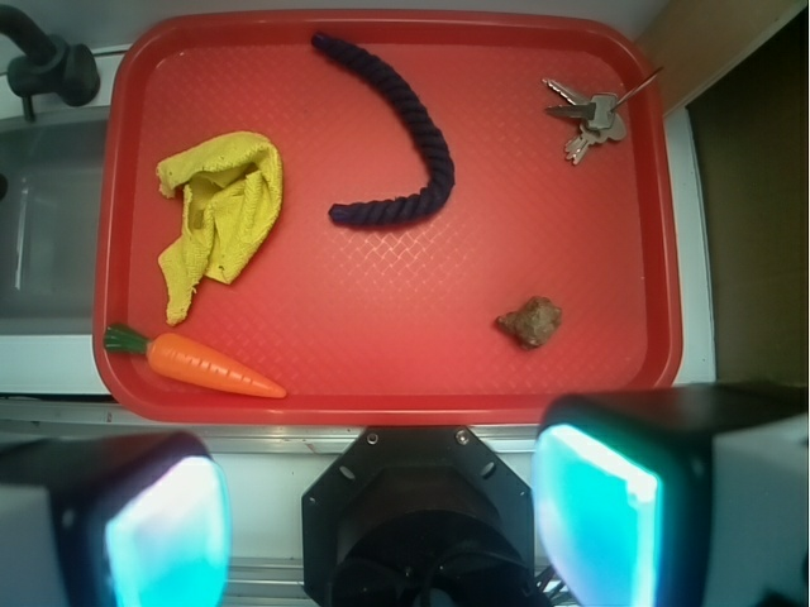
1. What's the actual width across the small brown rock at 532,320?
Close to 1.2 inches.
2. What's the straight distance from the small brown rock at 532,320 over to the crumpled yellow cloth at 222,215?
My estimate is 9.1 inches.
3. How far from the orange toy carrot at 203,364 is the keys at 589,114?
13.2 inches or so.
